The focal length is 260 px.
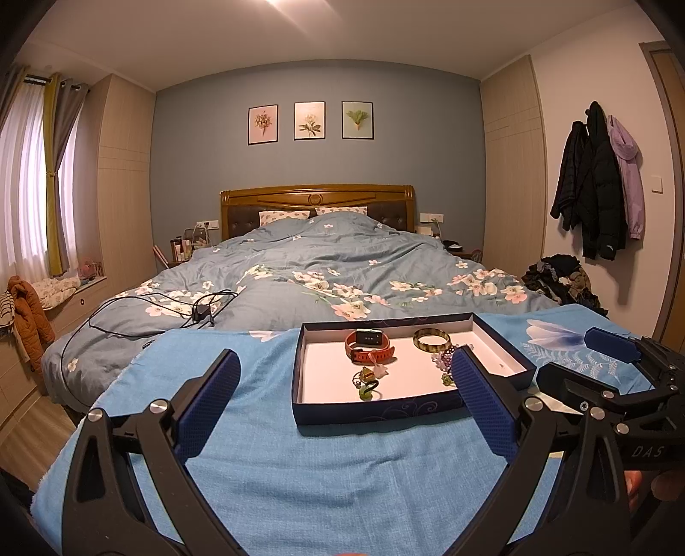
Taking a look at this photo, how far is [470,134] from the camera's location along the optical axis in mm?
2261

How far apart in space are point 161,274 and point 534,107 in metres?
2.842

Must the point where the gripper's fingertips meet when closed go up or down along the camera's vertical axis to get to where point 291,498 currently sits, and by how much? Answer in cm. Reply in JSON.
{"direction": "down", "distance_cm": 14.4}

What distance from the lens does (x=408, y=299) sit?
87.1cm

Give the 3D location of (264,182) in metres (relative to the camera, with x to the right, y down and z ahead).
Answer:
(-0.753, -0.870, 2.288)

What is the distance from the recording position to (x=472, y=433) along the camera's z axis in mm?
212

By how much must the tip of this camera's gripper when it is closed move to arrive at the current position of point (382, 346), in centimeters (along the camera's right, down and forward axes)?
(5.7, 7.3, 25.7)

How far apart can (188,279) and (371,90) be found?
2.306 m

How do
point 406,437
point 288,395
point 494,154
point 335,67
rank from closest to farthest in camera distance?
point 406,437 → point 288,395 → point 335,67 → point 494,154

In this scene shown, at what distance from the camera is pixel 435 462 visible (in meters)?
0.185

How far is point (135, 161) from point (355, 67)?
94.10 inches

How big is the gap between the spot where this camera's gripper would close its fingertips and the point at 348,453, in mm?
149

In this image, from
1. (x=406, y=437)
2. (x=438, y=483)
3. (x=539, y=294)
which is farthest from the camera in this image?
(x=539, y=294)

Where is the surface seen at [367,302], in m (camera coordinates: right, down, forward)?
(0.069, 0.082, 0.815)

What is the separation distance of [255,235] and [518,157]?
7.803ft

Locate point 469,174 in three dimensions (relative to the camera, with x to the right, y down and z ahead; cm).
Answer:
(128.7, -105.4, 238.5)

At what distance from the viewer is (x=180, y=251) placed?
209.0 centimetres

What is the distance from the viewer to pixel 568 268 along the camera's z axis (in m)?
1.278

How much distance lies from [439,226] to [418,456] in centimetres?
257.8

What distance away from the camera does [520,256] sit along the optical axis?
1993mm

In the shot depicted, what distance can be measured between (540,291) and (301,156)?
7.443 feet

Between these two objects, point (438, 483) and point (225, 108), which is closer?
point (438, 483)

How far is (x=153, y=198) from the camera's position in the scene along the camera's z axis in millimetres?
2202

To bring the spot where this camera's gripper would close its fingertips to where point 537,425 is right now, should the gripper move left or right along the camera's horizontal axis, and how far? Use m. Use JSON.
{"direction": "right", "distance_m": 0.054}

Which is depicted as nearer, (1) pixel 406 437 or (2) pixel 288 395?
(1) pixel 406 437

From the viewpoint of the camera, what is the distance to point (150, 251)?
2.291 metres

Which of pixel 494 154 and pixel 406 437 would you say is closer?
pixel 406 437
